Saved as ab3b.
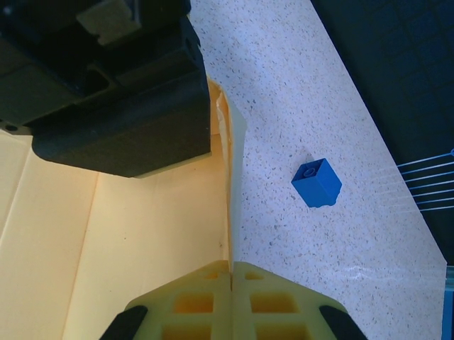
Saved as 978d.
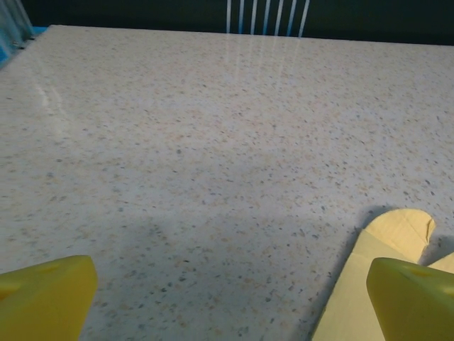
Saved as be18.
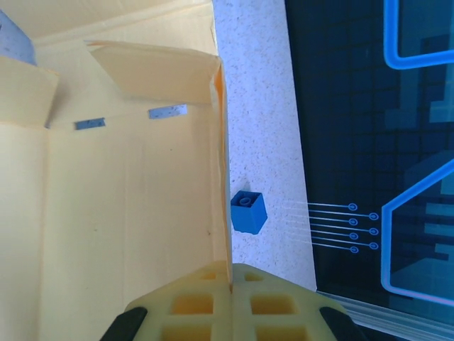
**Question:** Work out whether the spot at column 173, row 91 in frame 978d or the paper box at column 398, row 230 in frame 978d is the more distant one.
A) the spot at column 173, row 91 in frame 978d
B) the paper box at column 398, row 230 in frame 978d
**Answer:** A) the spot at column 173, row 91 in frame 978d

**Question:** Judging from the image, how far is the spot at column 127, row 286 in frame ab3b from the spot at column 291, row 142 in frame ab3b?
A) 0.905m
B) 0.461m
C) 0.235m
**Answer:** C) 0.235m

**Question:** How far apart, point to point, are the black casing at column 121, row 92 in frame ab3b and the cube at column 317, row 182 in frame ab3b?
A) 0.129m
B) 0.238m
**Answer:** B) 0.238m

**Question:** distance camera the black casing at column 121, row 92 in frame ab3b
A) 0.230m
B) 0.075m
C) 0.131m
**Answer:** B) 0.075m

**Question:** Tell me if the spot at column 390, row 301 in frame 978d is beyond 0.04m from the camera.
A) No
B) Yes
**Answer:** B) Yes

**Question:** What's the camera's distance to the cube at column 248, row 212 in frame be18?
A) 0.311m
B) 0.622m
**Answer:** A) 0.311m

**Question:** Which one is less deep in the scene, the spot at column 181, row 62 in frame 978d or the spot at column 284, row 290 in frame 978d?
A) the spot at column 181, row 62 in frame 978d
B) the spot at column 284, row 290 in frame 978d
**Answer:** B) the spot at column 284, row 290 in frame 978d

